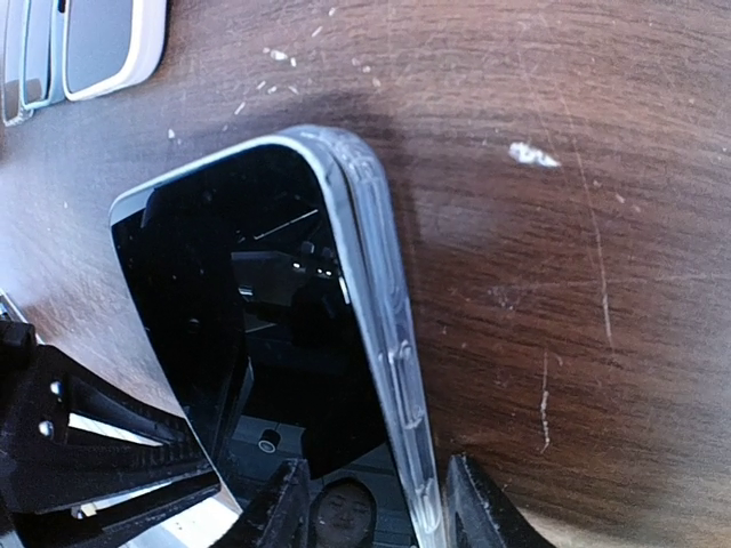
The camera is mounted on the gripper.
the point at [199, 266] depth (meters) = 0.086
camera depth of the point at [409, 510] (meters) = 0.089
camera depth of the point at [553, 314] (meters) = 0.070
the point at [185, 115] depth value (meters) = 0.101
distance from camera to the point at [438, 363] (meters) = 0.086
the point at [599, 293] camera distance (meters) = 0.065
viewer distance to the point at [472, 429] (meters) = 0.087
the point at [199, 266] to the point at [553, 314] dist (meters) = 0.079
